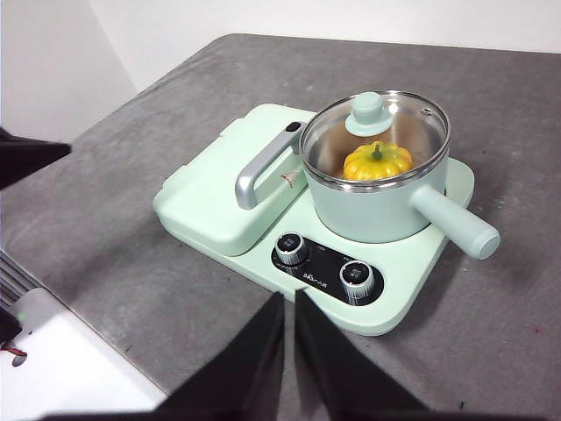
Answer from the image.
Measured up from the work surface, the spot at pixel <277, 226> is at 5.4 cm.
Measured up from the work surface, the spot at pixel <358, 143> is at 10.7 cm.
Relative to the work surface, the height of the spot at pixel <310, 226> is 5.4 cm.
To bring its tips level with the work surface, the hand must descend 29.6 cm.
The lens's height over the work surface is 40.3 cm.
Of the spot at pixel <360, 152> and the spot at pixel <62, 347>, the spot at pixel <360, 152> is higher.
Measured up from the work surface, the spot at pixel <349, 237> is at 5.7 cm.
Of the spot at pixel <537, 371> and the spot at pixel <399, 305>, the spot at pixel <399, 305> is higher.
